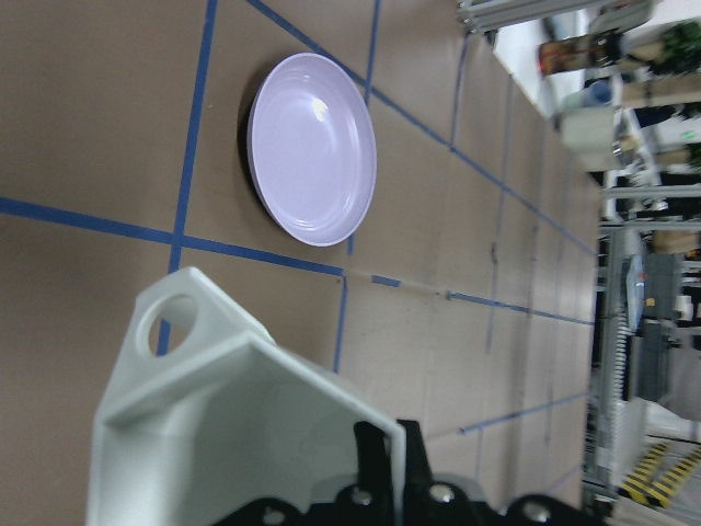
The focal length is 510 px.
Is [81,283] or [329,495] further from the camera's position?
[81,283]

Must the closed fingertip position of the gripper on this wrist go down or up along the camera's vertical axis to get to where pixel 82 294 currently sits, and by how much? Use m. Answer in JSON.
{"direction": "up", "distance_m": 0.036}

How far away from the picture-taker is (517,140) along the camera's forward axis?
119.3 centimetres

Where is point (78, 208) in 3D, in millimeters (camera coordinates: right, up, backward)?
(-197, 40, -364)

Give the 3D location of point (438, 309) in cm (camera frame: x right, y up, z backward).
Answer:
(14.7, -7.7, -87.5)

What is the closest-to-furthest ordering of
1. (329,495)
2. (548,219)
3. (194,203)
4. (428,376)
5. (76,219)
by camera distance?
(329,495) < (76,219) < (194,203) < (428,376) < (548,219)

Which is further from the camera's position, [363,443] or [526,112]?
[526,112]

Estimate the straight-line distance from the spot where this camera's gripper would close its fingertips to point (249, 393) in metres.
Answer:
0.051

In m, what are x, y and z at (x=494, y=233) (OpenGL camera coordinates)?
(0.304, 0.067, -1.094)

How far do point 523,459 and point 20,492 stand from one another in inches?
49.88

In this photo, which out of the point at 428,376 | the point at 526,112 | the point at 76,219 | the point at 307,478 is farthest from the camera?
the point at 526,112

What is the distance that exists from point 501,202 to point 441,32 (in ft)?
1.358

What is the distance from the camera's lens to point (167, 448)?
160 millimetres

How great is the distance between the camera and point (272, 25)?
51.1cm

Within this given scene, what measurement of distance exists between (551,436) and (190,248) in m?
1.496

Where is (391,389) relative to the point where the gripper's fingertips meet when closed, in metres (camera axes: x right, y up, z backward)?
(0.044, -0.127, -0.591)

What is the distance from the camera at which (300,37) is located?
0.549 metres

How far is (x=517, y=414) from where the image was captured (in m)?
1.286

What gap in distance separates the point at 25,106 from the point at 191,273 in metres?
0.210

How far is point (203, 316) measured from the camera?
0.544 ft

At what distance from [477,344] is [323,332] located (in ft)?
1.694

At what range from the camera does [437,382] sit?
2.894 feet

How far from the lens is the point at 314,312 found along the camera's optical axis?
1.949 ft

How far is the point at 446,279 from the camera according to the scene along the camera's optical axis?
895mm

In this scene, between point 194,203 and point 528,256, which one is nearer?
point 194,203

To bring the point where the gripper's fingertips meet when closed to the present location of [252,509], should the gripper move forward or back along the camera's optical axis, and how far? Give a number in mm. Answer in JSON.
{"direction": "back", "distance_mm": 55}

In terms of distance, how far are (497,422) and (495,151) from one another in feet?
1.991
